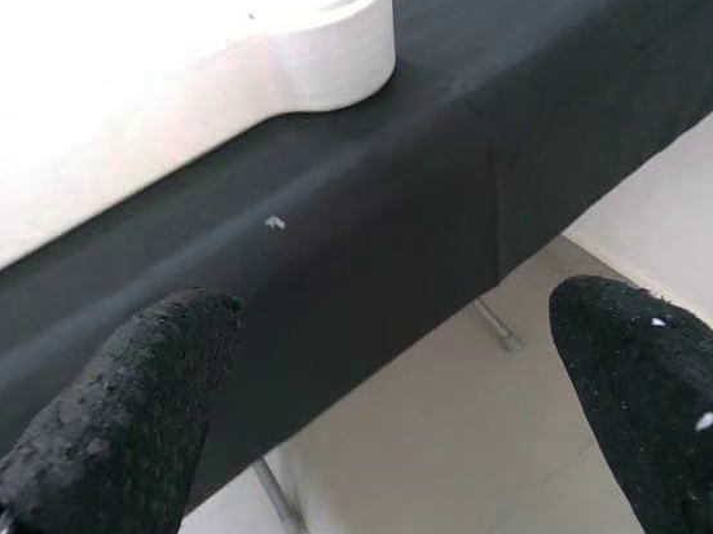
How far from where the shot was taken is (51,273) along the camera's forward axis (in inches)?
7.79

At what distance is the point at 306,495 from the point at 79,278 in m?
0.74

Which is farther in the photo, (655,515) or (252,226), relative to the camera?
(252,226)

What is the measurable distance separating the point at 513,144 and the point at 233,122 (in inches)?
4.78

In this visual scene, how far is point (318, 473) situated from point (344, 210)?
2.477 ft

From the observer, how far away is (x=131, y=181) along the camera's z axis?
0.697 feet

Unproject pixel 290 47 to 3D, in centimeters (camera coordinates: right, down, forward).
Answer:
(-2.6, -8.6, 20.7)

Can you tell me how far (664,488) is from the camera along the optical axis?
6.9 centimetres

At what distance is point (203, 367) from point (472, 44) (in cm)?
20.7

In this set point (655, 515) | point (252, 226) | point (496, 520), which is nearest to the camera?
point (655, 515)

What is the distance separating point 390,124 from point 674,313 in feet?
0.51

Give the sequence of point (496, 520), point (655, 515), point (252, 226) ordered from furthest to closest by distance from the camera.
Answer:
point (496, 520) > point (252, 226) > point (655, 515)

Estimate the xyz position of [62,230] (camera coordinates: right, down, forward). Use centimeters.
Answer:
(-11.5, -1.4, 20.8)

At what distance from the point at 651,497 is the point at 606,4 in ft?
0.77

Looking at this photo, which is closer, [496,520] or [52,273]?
[52,273]

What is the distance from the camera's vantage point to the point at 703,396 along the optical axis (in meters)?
0.06

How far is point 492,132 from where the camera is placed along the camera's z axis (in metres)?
0.23

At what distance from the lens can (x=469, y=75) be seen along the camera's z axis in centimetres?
22.6

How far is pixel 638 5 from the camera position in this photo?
0.24 metres

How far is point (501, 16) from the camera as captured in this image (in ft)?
0.81

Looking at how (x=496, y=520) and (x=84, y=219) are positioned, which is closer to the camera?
(x=84, y=219)

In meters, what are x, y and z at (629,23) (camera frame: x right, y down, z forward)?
(0.127, -0.113, 0.245)

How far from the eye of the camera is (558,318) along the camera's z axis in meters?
0.10
